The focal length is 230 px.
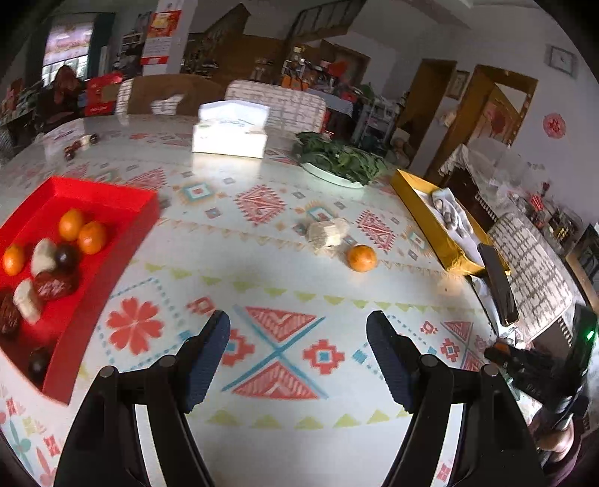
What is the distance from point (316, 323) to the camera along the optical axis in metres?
0.206

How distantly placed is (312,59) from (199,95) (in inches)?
102.61

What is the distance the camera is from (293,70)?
204.8 cm

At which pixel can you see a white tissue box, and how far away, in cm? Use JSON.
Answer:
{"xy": [231, 132], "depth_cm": 37.2}

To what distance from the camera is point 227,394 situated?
139 mm

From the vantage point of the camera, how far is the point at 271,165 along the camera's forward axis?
42.2cm

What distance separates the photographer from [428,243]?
38.3cm

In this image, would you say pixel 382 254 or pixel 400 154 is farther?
pixel 400 154

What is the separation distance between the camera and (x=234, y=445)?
11.2 cm

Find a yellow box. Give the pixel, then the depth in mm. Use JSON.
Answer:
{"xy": [422, 217], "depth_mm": 409}

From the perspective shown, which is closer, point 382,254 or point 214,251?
point 214,251

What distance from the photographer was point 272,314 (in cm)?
20.0

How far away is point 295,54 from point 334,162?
9.064 feet

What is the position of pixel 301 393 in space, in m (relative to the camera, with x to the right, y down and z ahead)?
(0.002, 0.109, 0.155)

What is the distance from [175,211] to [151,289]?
0.390 feet

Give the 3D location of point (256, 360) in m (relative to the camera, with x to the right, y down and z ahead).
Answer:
(-0.033, 0.085, 0.165)

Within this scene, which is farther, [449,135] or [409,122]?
[409,122]

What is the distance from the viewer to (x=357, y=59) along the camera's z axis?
3.305 metres

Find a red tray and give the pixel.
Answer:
(112, 240)

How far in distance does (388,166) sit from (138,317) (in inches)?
30.33
